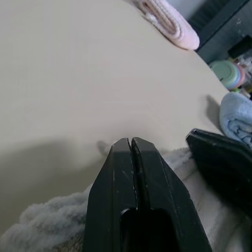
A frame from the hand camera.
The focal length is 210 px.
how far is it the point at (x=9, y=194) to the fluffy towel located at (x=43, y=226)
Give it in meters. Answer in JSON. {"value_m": 0.025}
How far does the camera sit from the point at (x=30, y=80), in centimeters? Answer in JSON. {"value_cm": 12.8}
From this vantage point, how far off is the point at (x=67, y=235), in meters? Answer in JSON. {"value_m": 0.066}
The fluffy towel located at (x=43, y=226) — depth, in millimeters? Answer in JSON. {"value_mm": 64}
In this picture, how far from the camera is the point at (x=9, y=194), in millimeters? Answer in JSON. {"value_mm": 78}
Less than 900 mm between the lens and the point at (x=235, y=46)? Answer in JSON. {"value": false}
